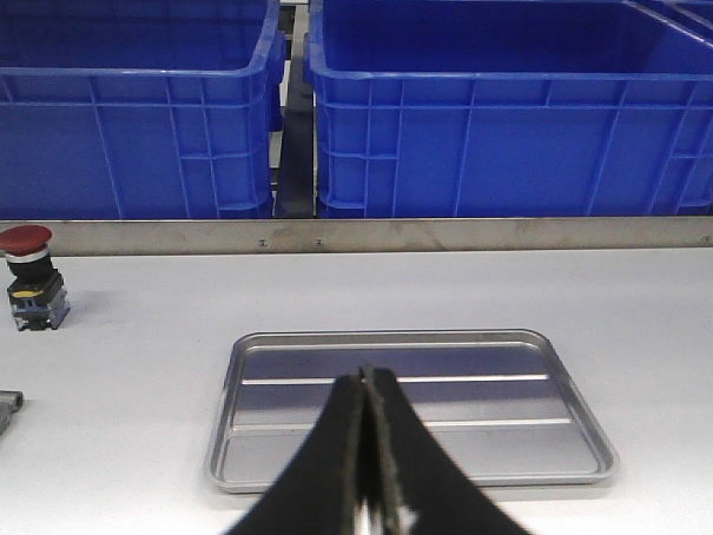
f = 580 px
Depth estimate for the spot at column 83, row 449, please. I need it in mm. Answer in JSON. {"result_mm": 351}
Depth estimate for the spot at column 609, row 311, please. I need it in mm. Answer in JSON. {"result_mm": 499}
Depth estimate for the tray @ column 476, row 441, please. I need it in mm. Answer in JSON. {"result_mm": 361}
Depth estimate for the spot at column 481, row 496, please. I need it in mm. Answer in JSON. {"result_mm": 73}
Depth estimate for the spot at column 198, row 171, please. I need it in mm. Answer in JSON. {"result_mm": 546}
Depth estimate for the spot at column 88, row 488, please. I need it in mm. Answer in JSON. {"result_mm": 327}
